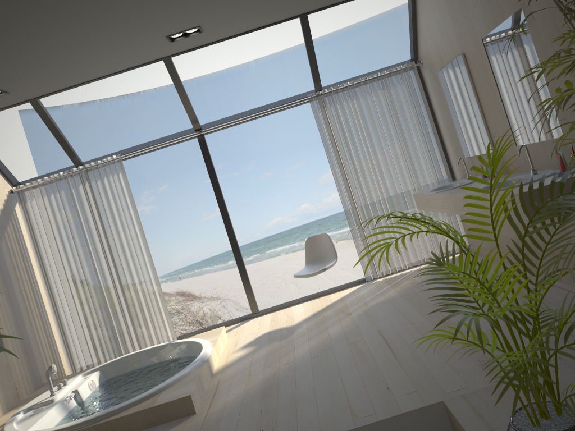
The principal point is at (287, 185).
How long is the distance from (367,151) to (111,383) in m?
3.33

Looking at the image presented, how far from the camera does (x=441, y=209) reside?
171 inches

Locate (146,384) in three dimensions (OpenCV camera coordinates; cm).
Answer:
(-115, 163, 406)

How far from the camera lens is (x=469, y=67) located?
4168mm

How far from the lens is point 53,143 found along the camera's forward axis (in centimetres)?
1389

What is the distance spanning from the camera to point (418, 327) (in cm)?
346

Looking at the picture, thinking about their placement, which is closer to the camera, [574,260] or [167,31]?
[574,260]

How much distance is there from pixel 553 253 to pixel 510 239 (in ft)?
2.13

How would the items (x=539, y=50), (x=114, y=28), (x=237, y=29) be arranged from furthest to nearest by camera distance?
(x=237, y=29) > (x=114, y=28) > (x=539, y=50)

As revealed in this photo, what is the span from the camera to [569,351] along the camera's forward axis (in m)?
2.46

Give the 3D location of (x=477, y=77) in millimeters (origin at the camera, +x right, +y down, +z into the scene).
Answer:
(1556, -887, 4081)

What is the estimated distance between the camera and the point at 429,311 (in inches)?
146

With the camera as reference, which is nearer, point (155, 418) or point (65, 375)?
point (155, 418)

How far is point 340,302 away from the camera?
15.8ft

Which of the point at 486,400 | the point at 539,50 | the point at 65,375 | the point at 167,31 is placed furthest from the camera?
the point at 65,375

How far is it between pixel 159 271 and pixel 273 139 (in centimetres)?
532

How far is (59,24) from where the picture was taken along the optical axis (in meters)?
3.44

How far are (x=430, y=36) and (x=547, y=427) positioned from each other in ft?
12.9

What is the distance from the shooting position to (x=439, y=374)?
2.64 metres

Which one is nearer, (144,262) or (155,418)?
(155,418)

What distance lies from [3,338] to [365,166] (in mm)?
3801

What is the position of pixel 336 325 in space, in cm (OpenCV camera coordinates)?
(41, 116, 411)

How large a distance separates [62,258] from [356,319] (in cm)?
317
